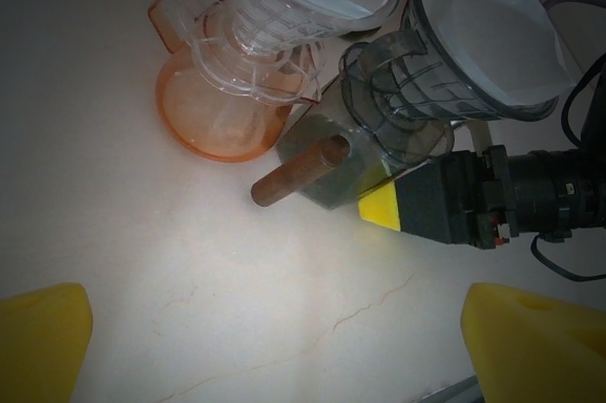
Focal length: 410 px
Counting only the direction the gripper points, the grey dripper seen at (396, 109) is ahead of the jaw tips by 163 mm.
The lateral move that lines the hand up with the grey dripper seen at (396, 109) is 72 mm right.
